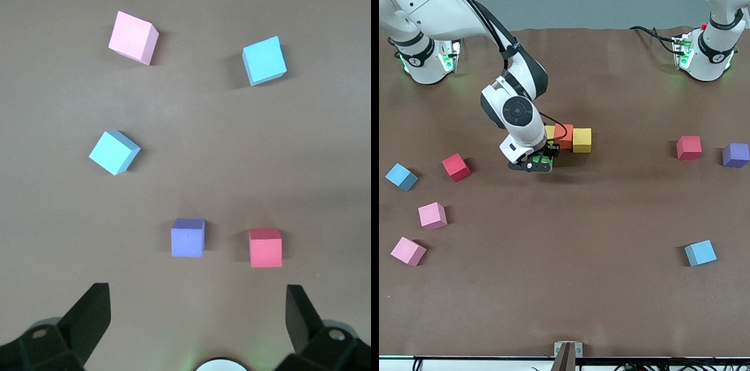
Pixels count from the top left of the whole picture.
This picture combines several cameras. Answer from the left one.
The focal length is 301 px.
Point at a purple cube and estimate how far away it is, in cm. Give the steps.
Location: (188, 236)
Opposite edges: (188, 218), (188, 256)
Size in pixels = 256 - 218 = 38 px
Physical size ≈ 7.7 cm
Depth = focal length × physical size / size in pixels = 301 × 7.7 / 38 = 61.0 cm
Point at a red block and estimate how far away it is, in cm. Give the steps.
Location: (265, 247)
Opposite edges: (265, 228), (267, 267)
Size in pixels = √((267 - 265)² + (267 - 228)²) = 39 px
Physical size ≈ 7.8 cm
Depth = focal length × physical size / size in pixels = 301 × 7.8 / 39 = 60.2 cm
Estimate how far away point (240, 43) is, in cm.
56.1
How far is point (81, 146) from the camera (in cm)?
61.7
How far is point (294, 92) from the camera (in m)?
0.57
